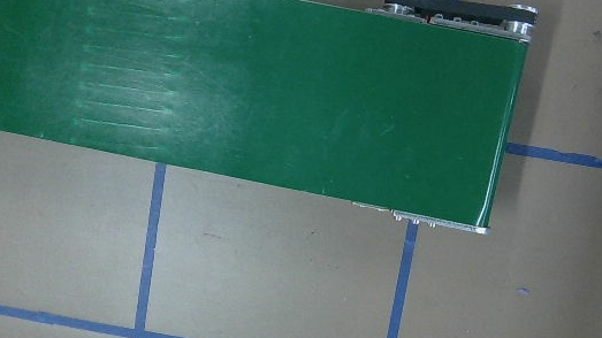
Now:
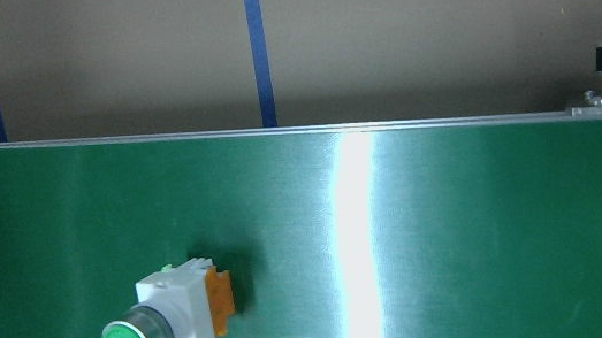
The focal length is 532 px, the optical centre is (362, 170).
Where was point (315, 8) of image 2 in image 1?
out of view
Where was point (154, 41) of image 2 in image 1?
out of view
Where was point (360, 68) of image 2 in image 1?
out of view
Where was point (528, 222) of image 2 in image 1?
[335, 62]
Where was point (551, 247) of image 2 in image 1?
[344, 78]
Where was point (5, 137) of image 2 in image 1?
out of view
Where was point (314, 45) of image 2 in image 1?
out of view
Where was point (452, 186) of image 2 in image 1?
[301, 36]
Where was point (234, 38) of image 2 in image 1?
out of view
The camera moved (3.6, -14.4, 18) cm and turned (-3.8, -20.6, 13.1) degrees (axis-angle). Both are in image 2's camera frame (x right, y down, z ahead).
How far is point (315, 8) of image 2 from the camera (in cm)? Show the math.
Match in image 1: out of view, so can't triangulate
Estimated depth ≈ 30.1 cm
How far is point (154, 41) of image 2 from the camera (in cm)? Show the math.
Match in image 1: out of view, so can't triangulate
Estimated depth ≈ 34.4 cm
